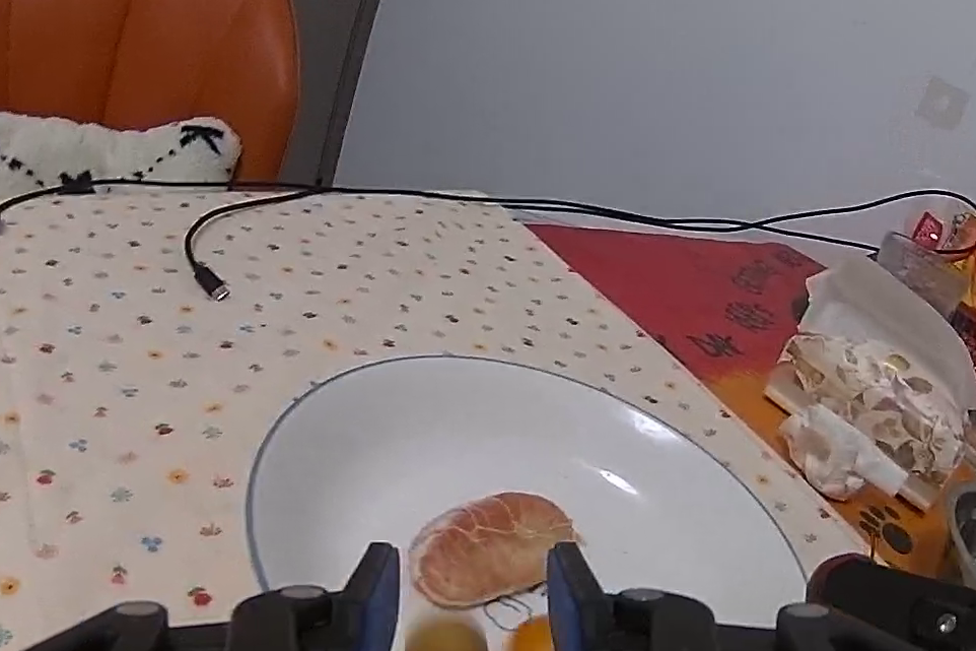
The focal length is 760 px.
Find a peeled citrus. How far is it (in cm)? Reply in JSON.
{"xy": [494, 549], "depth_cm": 26.3}
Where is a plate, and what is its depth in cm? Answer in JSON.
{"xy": [690, 455], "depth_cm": 32.5}
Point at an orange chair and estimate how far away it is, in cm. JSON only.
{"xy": [112, 49], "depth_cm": 75.6}
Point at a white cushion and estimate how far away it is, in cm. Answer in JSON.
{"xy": [30, 160], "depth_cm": 66.5}
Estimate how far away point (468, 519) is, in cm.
26.4
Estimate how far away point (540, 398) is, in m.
0.335
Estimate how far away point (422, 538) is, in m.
0.251
